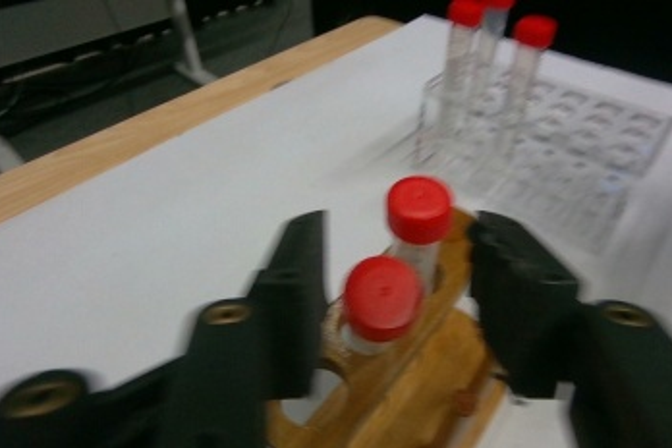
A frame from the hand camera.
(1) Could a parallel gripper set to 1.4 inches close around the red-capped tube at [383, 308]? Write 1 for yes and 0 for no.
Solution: 1
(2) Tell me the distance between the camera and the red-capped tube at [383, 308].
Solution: 4 inches.
